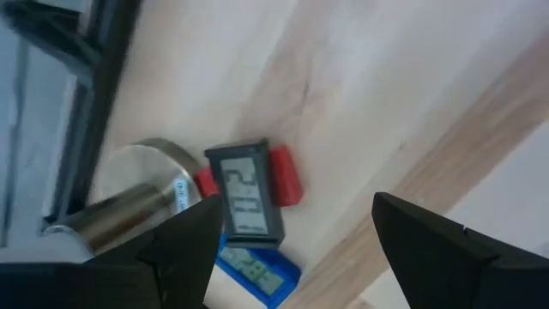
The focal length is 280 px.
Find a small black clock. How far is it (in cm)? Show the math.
Location: (238, 159)
Opposite edges: (235, 144), (254, 248)
Span in the image = √((254 - 235)² + (248 - 144)²) = 106 px
Actual span ≈ 6.2 cm
Depth = focal length · actual span / span in the image = 280 · 6.2 / 106 = 16.4 cm
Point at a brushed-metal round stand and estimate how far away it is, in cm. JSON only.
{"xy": [149, 167], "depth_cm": 20.2}
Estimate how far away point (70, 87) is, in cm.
20.5
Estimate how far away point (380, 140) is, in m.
0.158
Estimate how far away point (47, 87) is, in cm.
23.5
